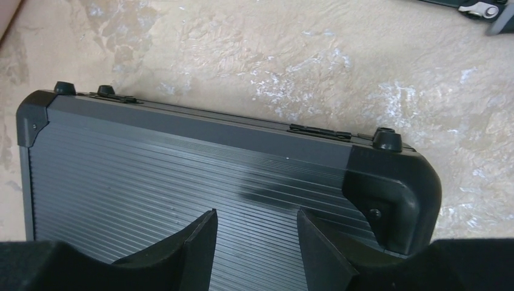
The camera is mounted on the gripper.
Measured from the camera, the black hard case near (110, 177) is 19.7 cm away.
